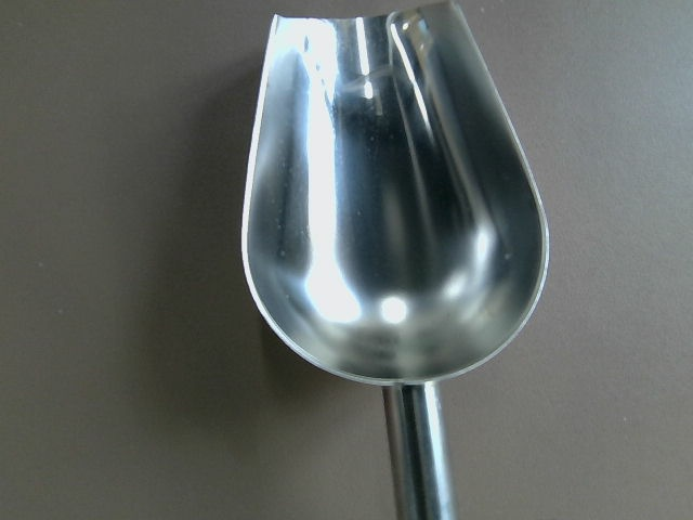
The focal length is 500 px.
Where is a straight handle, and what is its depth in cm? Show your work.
Pixel: (425, 493)
Opposite edges: (391, 456), (446, 449)
Size in pixels = √((446 - 391)² + (456 - 449)²) = 55 px
Physical size ≈ 2.1 cm
Distance = focal length × physical size / size in pixels = 500 × 2.1 / 55 = 19.1 cm
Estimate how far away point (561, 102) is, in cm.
20.4
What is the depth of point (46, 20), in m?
0.203
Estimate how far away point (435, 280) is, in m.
0.178
